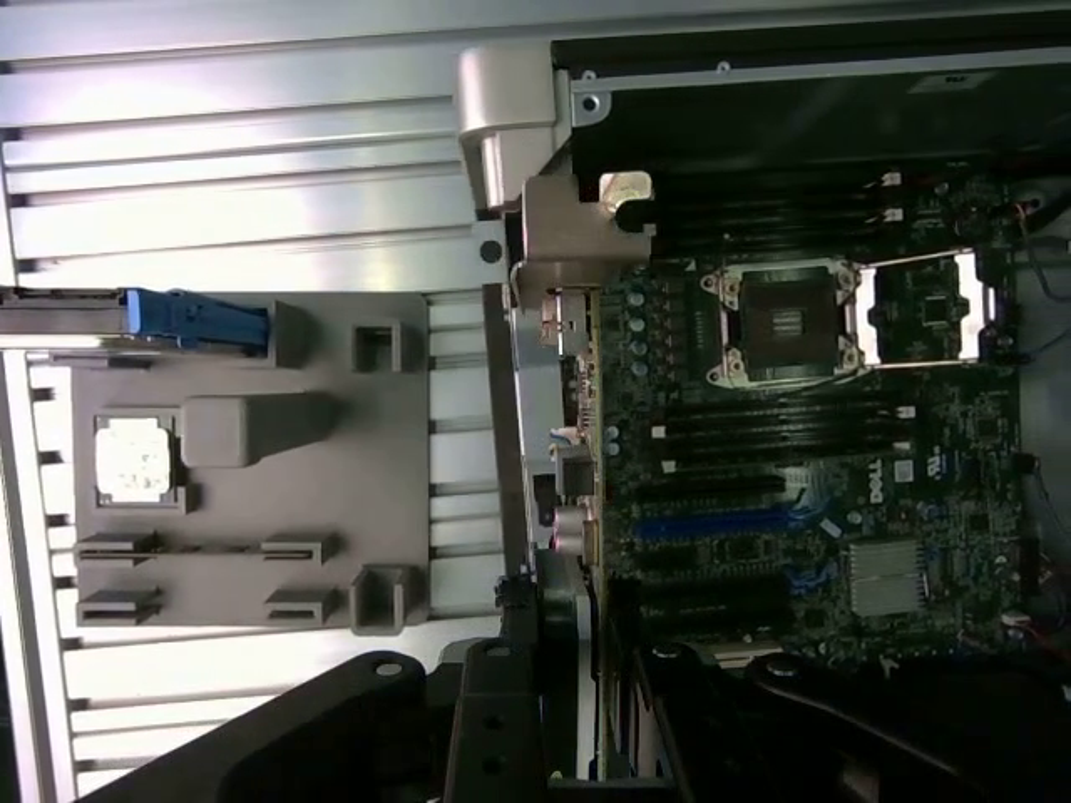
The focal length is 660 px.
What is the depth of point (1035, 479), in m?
0.400
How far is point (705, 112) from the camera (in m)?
0.279
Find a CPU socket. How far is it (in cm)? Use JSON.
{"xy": [787, 310], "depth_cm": 39.1}
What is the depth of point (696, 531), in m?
0.397
